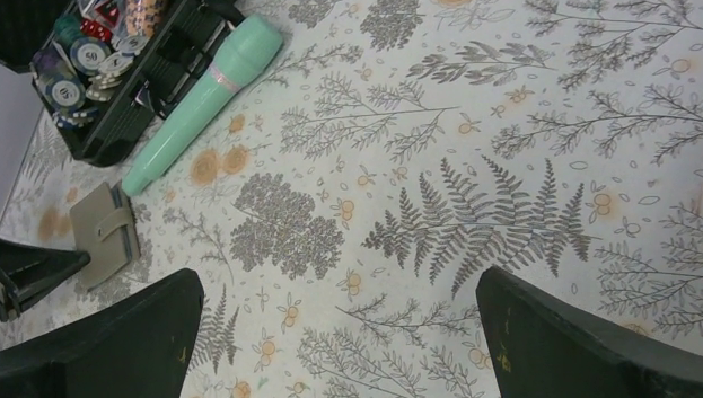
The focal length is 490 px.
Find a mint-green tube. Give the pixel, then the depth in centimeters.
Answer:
(202, 104), 46.9 centimeters

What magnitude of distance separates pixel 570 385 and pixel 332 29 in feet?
1.368

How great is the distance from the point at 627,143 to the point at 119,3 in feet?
1.692

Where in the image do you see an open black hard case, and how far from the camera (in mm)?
(102,138), 521 mm

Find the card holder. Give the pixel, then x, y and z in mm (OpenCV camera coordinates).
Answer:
(107,231), at (-266, 36, 525)

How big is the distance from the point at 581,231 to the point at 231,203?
29.9cm

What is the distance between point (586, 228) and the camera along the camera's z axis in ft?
0.989

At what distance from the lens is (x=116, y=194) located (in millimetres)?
542

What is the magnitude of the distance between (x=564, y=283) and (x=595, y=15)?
0.603 ft

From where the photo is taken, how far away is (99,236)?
529 millimetres

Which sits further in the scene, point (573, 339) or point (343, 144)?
point (343, 144)

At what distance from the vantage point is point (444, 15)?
0.398 metres

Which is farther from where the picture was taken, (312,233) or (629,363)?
(312,233)

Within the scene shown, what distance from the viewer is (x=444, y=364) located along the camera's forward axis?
320 mm

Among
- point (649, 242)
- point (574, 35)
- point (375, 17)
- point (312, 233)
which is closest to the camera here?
point (649, 242)

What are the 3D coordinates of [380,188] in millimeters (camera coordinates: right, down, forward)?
(23, -8, 382)

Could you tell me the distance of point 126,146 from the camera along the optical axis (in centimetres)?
54.9

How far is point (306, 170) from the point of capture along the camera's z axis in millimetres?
424

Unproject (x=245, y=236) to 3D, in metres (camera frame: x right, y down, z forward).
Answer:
(-0.096, 0.034, 0.438)

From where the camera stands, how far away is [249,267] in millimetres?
425
